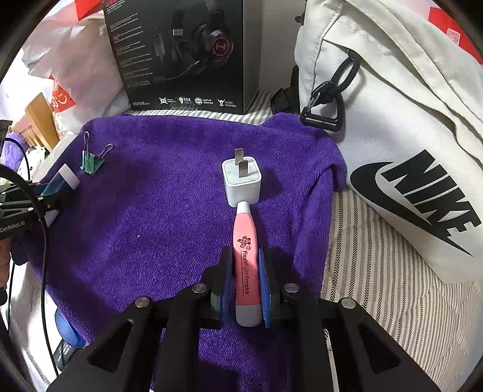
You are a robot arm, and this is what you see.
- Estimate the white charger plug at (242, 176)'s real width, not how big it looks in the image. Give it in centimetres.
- Around 2.7 centimetres across.
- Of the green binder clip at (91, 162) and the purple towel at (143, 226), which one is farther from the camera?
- The green binder clip is the more distant one.
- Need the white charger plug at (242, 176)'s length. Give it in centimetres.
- It comes to about 4.1 centimetres.
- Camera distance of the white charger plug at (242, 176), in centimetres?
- It's 12.9 centimetres away.
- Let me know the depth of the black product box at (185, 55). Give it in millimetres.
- Close to 162 millimetres.
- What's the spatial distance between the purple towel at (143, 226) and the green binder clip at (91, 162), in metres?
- Estimated: 0.130 metres.
